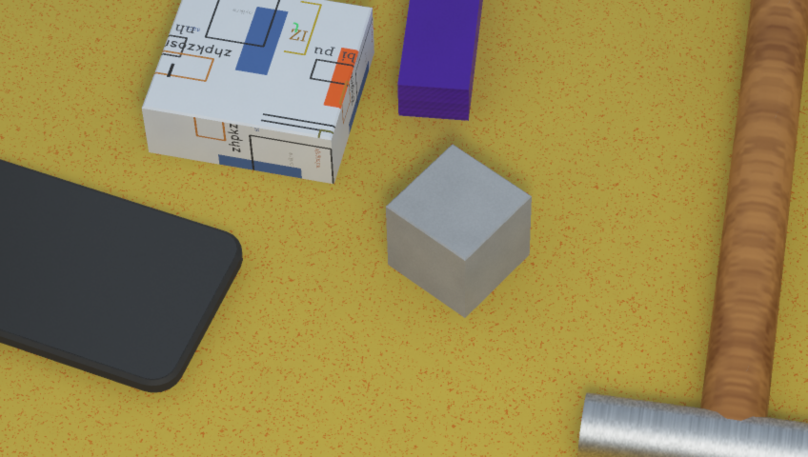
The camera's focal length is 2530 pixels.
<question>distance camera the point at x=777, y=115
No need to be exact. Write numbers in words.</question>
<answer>one thousand eleven millimetres</answer>
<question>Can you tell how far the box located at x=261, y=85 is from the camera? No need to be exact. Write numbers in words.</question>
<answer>one thousand eighteen millimetres</answer>
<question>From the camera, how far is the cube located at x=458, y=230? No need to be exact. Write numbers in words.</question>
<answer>nine hundred sixty-two millimetres</answer>
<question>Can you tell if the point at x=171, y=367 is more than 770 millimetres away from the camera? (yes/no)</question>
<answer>yes</answer>
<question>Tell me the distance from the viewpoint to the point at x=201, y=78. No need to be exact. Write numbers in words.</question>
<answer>one thousand twenty millimetres</answer>
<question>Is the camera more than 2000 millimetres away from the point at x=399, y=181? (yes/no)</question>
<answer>no</answer>
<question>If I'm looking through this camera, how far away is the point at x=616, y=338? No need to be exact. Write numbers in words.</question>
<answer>nine hundred seventy-nine millimetres</answer>
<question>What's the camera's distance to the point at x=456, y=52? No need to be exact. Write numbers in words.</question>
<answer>one thousand thirty-nine millimetres</answer>
